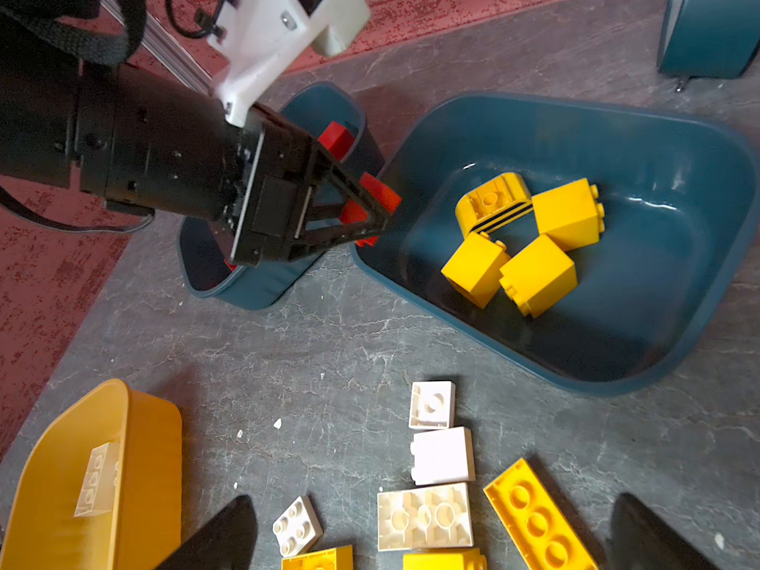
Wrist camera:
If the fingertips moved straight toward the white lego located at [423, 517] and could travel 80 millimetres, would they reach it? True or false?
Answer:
False.
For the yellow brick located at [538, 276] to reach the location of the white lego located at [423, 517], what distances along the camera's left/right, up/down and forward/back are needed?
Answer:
Left 76 millimetres, then down 144 millimetres, then back 12 millimetres.
